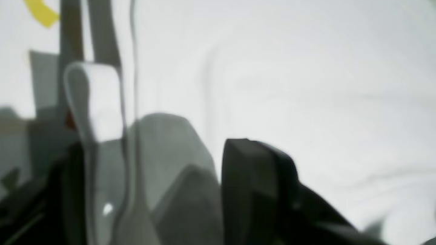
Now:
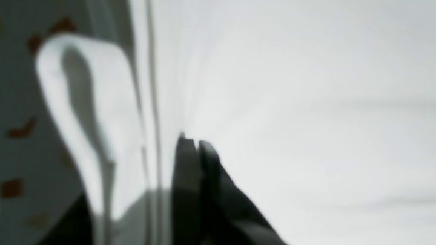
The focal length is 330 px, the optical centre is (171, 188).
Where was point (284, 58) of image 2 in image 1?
out of view
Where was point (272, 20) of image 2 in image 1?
out of view
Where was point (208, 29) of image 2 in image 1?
out of view
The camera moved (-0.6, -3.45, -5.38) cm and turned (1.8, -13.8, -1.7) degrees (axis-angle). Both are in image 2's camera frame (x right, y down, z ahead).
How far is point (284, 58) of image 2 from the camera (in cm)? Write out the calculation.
Same point in image 1: out of view, so can't triangulate
Estimated depth: about 16.6 cm
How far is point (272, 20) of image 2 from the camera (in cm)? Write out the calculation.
Same point in image 1: out of view, so can't triangulate
Estimated depth: about 16.0 cm
